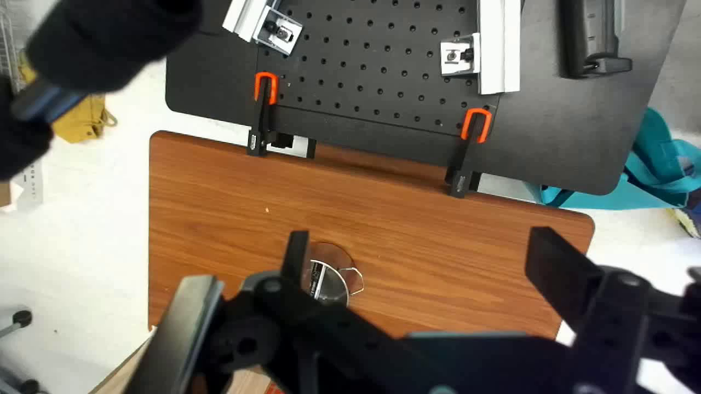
distance from camera to the spot at pixel (493, 31): 42.7 centimetres
the spot at pixel (413, 193) distance to camera: 50.7 centimetres
the spot at pixel (513, 288) or the spot at pixel (637, 51) farther away: the spot at pixel (513, 288)
depth of the spot at pixel (333, 157): 56.2 centimetres
depth of the spot at pixel (384, 250): 53.6 centimetres
